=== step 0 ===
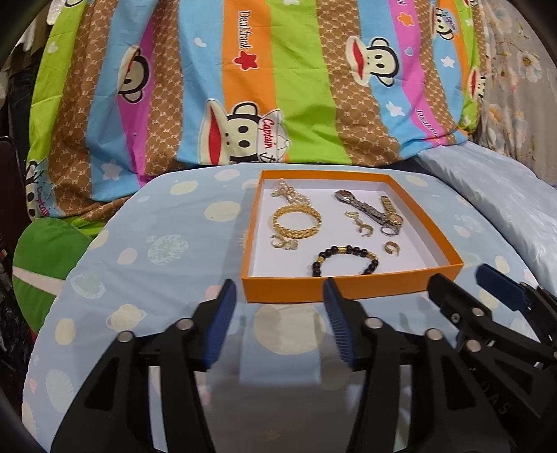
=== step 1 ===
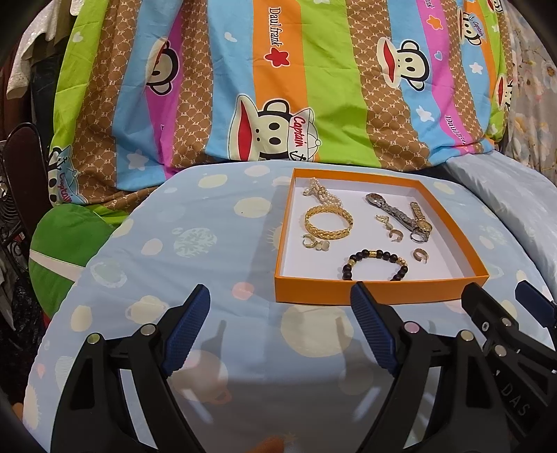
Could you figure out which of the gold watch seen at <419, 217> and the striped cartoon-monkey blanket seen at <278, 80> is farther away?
The striped cartoon-monkey blanket.

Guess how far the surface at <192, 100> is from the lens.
0.481 metres.

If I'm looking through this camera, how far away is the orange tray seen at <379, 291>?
0.141 metres.

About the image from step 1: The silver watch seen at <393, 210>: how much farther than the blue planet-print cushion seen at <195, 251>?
0.038 metres.

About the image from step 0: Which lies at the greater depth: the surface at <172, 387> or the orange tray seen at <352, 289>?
The orange tray seen at <352, 289>.

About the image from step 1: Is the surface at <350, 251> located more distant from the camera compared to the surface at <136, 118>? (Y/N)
N.

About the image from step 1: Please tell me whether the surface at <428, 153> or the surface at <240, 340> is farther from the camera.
The surface at <428, 153>.

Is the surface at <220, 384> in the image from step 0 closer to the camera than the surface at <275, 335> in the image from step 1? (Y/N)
Y.

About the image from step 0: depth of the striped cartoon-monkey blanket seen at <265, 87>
0.449 metres.

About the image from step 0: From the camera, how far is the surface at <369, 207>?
0.268 metres.

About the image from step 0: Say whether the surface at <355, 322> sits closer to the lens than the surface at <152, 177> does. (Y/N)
Y.

